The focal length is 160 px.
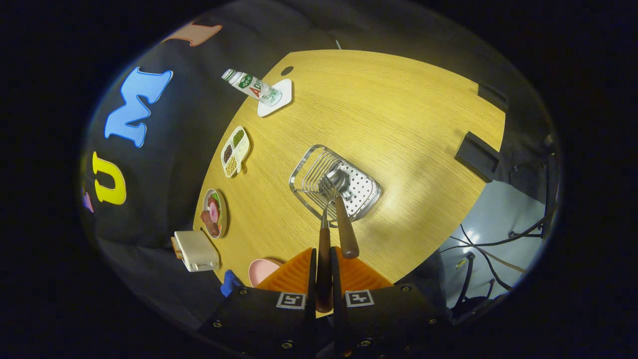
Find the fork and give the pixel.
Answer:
[324, 235]

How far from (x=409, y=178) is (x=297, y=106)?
340 mm

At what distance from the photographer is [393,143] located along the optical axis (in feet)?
0.793

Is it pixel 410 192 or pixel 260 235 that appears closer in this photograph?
pixel 410 192

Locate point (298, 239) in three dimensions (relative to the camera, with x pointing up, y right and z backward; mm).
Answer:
(-122, -49, -310)

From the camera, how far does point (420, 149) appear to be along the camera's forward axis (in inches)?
8.51

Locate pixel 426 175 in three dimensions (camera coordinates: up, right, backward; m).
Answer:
(0.017, 0.154, -0.207)

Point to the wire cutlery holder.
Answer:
(304, 171)

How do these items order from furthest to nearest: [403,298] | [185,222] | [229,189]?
[185,222], [229,189], [403,298]

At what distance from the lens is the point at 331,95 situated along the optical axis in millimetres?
327

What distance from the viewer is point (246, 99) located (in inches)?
22.65

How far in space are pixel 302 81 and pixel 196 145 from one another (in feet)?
1.792

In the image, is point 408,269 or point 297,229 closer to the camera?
point 408,269

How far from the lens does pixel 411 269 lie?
19.2 cm

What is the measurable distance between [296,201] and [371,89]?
1.025 ft

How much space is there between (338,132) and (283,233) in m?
0.264

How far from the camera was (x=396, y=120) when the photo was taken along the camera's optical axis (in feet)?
0.795

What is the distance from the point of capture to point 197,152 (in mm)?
569

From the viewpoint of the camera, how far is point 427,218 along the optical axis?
0.197 m

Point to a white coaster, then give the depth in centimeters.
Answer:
(285,92), 41.2 centimeters

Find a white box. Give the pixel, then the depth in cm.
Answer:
(197, 251), 42.5 cm

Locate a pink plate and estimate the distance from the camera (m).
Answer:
[261,270], 0.344 m

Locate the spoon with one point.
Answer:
(346, 232)
